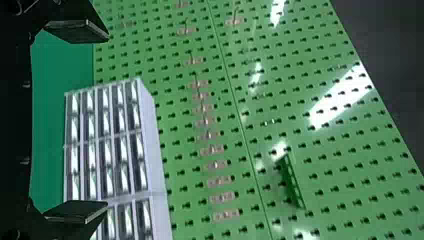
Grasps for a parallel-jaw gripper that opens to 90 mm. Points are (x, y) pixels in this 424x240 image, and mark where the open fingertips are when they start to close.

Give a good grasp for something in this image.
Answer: [[286, 193], [309, 183]]

